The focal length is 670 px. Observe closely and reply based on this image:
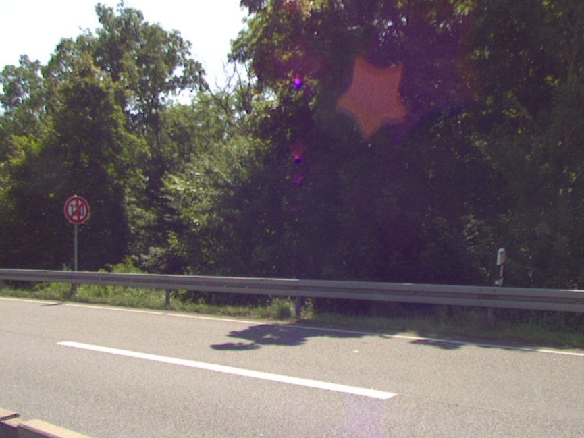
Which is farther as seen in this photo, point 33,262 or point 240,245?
point 33,262

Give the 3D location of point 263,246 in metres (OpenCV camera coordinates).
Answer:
(-0.76, 0.74, 18.20)

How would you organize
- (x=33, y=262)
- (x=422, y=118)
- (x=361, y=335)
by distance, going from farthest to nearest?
(x=33, y=262), (x=422, y=118), (x=361, y=335)

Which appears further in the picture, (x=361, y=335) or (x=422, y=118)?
(x=422, y=118)

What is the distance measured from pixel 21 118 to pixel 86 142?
18894mm

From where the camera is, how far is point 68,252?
95.1 ft

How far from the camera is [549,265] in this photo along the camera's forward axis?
1405cm

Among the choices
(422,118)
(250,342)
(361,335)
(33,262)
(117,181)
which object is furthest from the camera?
(117,181)

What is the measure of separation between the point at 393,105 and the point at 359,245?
3.59m

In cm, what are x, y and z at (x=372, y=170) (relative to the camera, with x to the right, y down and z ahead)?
(199, -118, 1673)

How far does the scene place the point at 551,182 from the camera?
1371 cm

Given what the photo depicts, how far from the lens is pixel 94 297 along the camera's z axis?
20721mm

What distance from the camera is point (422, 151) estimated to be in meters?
15.7

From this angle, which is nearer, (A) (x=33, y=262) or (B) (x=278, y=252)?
(B) (x=278, y=252)

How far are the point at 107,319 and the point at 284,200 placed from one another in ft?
21.8

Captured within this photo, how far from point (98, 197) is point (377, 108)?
16144mm

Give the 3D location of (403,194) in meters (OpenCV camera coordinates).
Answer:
(2.63, -0.57, 15.95)

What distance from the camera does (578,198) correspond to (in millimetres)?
14066

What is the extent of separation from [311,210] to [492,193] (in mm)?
4821

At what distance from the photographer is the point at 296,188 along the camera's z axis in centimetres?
1861

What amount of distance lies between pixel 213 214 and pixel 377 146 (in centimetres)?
531

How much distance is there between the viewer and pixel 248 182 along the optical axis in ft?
59.9

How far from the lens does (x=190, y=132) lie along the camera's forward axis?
44175 millimetres
